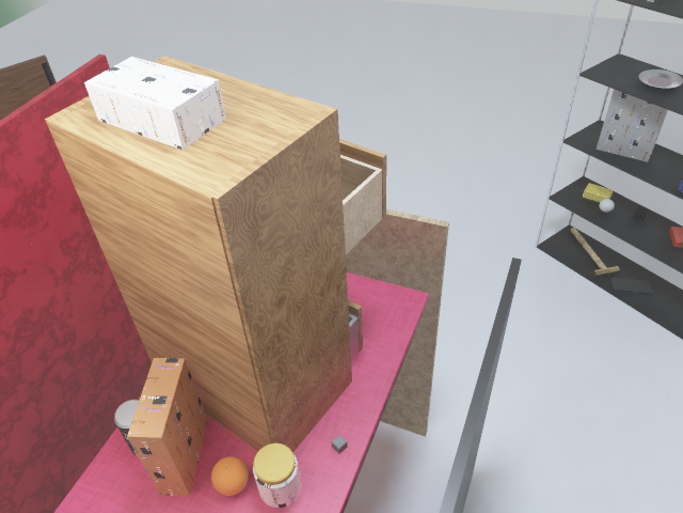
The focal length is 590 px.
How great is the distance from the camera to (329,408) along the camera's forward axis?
1273mm

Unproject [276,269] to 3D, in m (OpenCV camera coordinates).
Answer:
(-0.099, 0.020, 0.886)

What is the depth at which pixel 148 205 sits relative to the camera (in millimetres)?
832

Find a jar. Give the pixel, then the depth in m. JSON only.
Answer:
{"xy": [276, 475], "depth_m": 1.057}

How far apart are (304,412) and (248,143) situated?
598 mm

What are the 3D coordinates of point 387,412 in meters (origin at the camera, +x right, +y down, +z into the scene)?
(0.167, 0.564, 2.146)

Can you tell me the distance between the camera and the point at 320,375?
116.9cm

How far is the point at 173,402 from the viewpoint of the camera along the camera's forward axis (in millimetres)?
1046

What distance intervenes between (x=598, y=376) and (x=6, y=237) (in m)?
2.09

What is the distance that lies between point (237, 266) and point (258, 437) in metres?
0.49

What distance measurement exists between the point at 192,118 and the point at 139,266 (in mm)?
325

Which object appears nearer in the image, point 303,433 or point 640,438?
point 303,433

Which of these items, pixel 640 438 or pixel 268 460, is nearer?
pixel 268 460

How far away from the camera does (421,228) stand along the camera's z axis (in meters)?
1.50

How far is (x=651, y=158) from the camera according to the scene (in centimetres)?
233.7

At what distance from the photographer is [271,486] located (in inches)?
41.73

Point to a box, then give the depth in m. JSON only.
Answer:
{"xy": [157, 102], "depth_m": 0.772}

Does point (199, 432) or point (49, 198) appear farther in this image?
point (49, 198)

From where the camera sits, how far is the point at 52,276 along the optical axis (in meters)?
1.41
